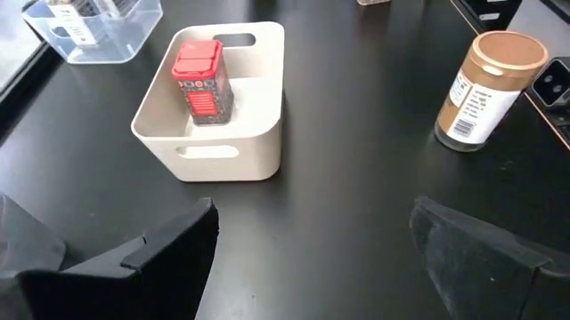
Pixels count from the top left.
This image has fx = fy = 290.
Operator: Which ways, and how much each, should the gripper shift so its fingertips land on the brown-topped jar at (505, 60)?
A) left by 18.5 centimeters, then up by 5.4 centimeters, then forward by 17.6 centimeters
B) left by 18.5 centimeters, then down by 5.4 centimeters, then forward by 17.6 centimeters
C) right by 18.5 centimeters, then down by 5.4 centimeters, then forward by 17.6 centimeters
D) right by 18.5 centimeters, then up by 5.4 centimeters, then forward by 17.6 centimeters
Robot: D
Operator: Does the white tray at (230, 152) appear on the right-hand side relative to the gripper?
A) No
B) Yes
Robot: A
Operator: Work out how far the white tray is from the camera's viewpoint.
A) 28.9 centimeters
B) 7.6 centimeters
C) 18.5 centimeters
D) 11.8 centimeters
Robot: A
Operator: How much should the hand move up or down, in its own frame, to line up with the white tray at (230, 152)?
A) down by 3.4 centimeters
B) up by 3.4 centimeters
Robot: A
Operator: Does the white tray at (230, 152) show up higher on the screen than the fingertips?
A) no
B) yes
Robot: B
